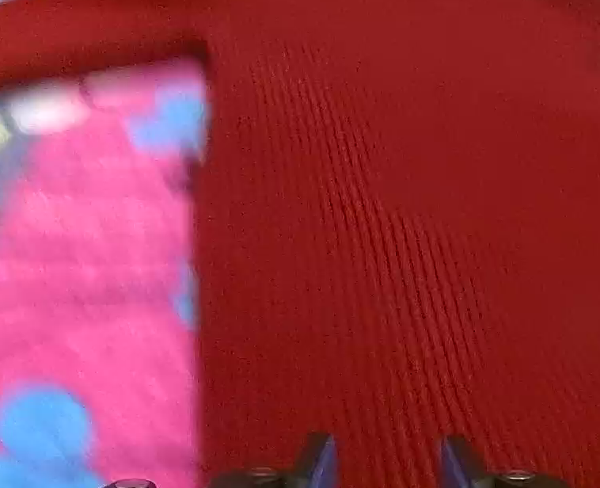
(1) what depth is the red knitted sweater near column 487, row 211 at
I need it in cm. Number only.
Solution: 28.5
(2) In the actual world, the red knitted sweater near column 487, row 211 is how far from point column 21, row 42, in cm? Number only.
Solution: 32.2
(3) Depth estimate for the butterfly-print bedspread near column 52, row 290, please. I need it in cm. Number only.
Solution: 23.9
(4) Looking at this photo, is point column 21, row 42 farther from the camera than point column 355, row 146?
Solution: yes
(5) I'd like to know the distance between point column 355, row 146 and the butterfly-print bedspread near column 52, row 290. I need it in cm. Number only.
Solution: 16.7
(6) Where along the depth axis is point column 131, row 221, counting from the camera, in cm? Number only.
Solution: 26.9
